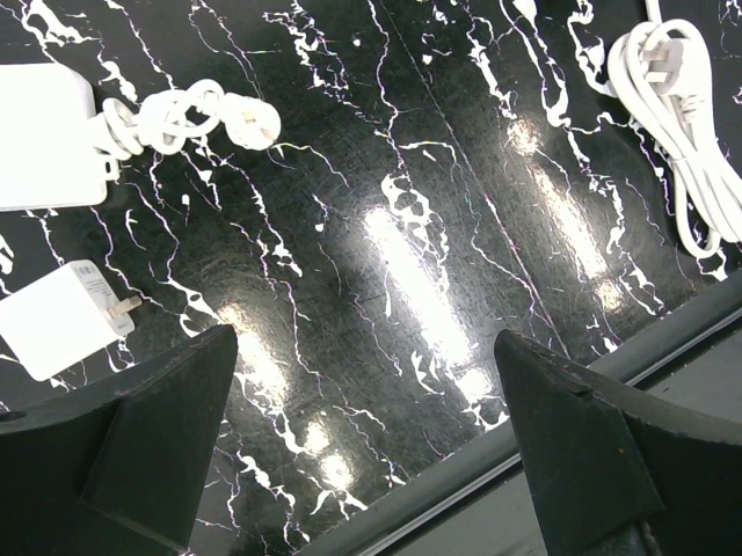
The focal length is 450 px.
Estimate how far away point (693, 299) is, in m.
0.351
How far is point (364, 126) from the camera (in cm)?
30.7
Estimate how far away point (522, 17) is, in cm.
31.2
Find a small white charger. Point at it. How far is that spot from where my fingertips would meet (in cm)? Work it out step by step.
Where the fingertips would meet: at (366, 340), depth ≈ 14.9 cm
Small white charger: at (67, 315), depth ≈ 26.8 cm
Ahead = object depth − fingertip depth = 26.8 − 14.9 = 11.9 cm
Right of the fingertips ≈ -18.1 cm
Down from the fingertips ≈ 0.1 cm
Straight-line distance = √(ahead² + right² + down²) = √(11.9² + (-18.1)² + 0.1²) = 21.7 cm
